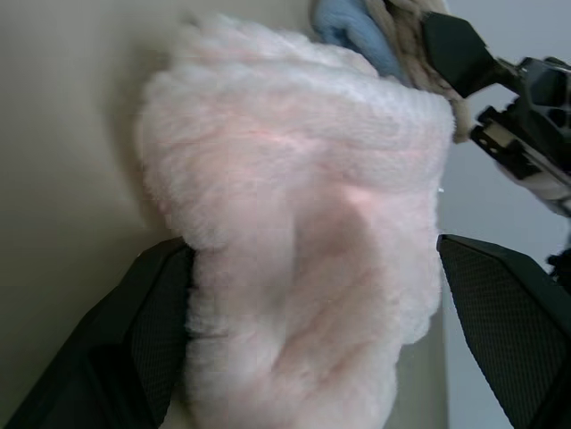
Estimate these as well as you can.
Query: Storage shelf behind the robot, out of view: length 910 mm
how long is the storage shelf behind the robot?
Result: The storage shelf is 910 mm long.
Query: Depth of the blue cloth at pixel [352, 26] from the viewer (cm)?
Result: 23.5 centimetres
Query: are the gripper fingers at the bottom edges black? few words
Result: Yes, both are black.
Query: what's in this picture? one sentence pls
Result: A wrist-camera view of a fluffy pale pink cloth between two black gripper fingers, with blue and tan fabric and part of another black gripper near the top right.
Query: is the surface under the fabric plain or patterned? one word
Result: Plain
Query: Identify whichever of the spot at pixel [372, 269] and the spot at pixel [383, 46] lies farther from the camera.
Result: the spot at pixel [383, 46]
